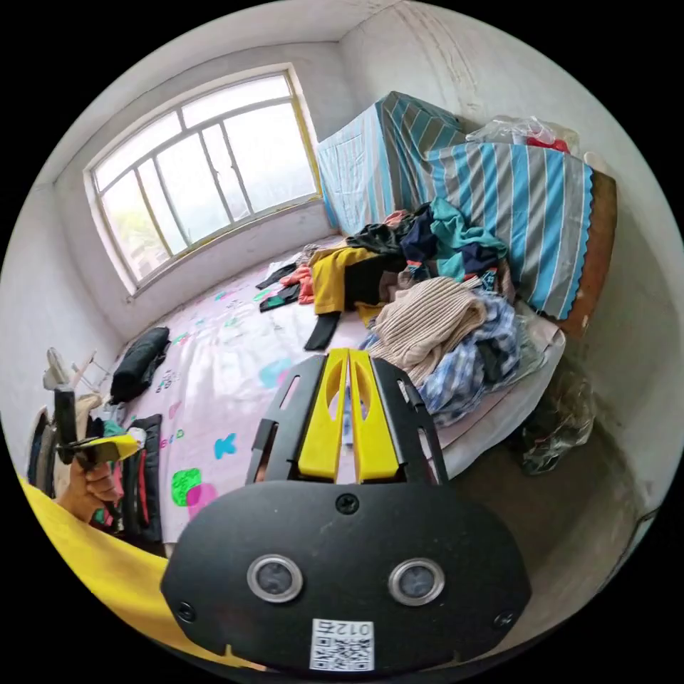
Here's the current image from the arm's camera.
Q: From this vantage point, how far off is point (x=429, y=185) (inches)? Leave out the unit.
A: 30.1
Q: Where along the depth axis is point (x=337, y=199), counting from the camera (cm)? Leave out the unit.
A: 160.6
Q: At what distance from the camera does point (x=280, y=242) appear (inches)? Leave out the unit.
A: 79.4
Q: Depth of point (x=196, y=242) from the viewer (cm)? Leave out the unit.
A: 171.5
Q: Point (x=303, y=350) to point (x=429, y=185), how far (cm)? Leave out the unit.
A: 105.2
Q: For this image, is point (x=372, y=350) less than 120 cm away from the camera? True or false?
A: True
